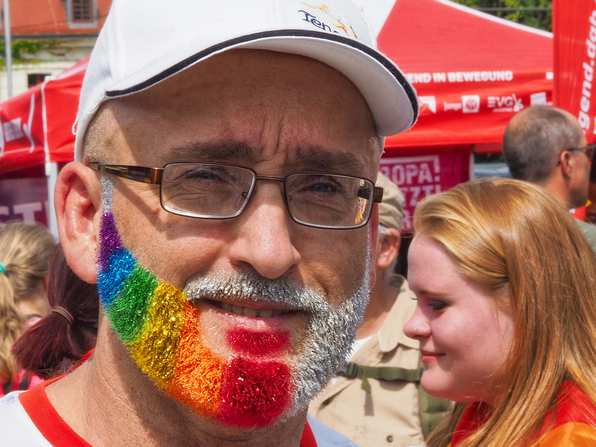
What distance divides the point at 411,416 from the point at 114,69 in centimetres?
207

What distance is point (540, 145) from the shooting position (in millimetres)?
3705

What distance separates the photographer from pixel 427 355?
222 centimetres

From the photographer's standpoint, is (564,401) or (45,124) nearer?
(564,401)

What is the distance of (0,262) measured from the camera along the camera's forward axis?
11.1ft

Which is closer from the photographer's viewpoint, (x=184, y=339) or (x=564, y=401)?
(x=184, y=339)

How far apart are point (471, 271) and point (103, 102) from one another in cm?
120

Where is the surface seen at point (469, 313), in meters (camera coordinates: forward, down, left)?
(2.06, 0.25, -0.48)

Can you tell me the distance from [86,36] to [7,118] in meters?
33.4

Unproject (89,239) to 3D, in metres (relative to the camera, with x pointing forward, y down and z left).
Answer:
(1.28, 0.03, 0.36)

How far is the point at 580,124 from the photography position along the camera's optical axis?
13.4 ft

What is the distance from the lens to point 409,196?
538cm

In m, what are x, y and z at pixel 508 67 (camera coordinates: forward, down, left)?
(4.58, -0.96, -1.30)

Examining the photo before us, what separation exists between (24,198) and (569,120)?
16.7 ft

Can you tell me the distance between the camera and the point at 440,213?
7.18 feet

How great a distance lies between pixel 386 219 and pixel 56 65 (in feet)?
119

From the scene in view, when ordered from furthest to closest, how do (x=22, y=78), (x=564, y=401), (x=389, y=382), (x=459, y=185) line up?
(x=22, y=78), (x=389, y=382), (x=459, y=185), (x=564, y=401)

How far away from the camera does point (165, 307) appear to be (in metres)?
1.12

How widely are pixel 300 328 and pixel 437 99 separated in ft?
11.6

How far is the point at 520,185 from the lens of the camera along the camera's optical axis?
216 centimetres

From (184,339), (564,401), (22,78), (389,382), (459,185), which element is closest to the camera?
(184,339)

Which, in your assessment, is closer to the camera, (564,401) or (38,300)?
(564,401)

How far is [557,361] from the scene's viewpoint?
1.96 m
